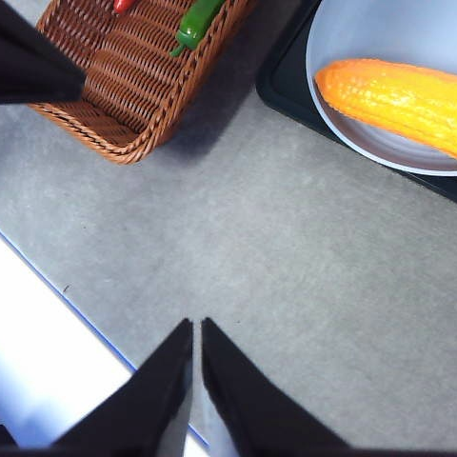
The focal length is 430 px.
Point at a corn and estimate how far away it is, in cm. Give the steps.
Location: (411, 96)
Endpoints: (400, 134), (416, 67)
Size in pixels = √((416 − 400)² + (134 − 67)²) = 69 px
True size ≈ 4.3 cm
Depth = focal length × true size ÷ size in pixels = 430 × 4.3 ÷ 69 = 26.8 cm
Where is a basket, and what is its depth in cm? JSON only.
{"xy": [139, 66], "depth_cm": 42.4}
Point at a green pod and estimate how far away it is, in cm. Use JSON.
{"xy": [195, 20], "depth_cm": 35.8}
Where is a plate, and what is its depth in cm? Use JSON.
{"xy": [397, 29], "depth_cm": 33.0}
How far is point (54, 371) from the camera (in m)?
0.406
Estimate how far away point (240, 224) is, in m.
0.357
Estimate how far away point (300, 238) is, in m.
0.334
